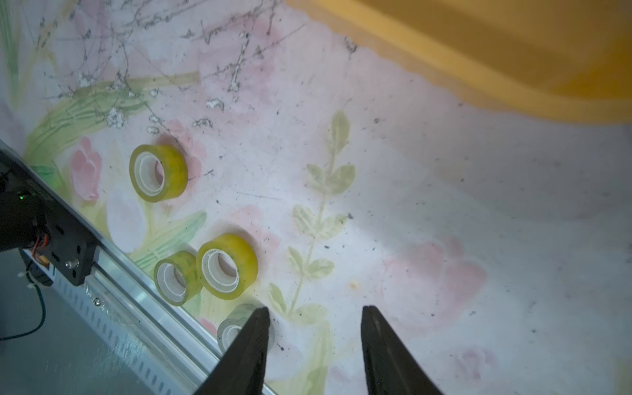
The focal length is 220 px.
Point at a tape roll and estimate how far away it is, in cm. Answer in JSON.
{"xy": [154, 183], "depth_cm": 20.0}
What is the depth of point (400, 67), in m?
0.13
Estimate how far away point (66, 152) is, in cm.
24.6
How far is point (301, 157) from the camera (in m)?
0.16
